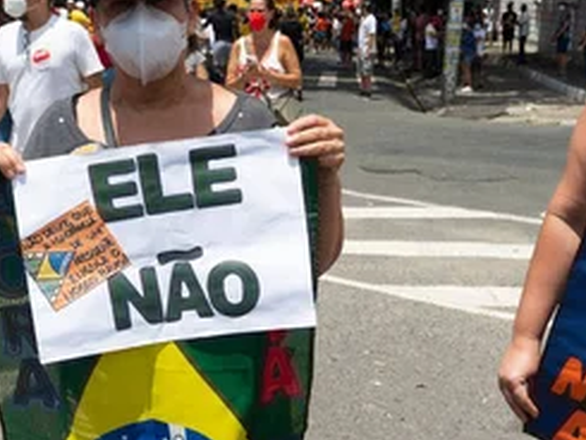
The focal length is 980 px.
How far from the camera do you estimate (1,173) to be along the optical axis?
2.04 meters

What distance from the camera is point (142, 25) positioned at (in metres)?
2.08

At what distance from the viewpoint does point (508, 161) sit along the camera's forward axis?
12.1 m

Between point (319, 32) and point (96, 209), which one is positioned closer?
point (96, 209)

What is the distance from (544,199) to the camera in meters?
9.58

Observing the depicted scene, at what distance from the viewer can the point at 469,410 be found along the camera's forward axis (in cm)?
452

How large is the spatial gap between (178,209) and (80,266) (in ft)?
0.78

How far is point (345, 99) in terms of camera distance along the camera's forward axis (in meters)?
21.2

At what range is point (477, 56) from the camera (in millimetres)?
23575

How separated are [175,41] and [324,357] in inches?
128

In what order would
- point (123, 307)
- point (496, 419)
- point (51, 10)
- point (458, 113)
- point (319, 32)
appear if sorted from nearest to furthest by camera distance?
1. point (123, 307)
2. point (496, 419)
3. point (51, 10)
4. point (458, 113)
5. point (319, 32)

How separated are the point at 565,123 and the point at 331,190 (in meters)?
15.5

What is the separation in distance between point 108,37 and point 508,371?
119cm

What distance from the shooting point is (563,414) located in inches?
87.0

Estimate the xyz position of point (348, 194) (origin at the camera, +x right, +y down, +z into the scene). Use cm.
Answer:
(55, -25, 978)

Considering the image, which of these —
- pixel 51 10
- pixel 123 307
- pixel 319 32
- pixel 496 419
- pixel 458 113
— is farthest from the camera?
pixel 319 32

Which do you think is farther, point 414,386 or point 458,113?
point 458,113

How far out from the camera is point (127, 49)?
6.80ft

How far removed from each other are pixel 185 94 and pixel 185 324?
0.54 meters

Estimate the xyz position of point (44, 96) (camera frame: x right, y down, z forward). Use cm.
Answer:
(-172, -85, 674)

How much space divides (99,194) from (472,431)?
274 cm

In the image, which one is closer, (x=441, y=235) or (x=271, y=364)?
(x=271, y=364)

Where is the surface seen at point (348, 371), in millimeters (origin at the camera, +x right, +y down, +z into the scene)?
(278, 774, 4949)
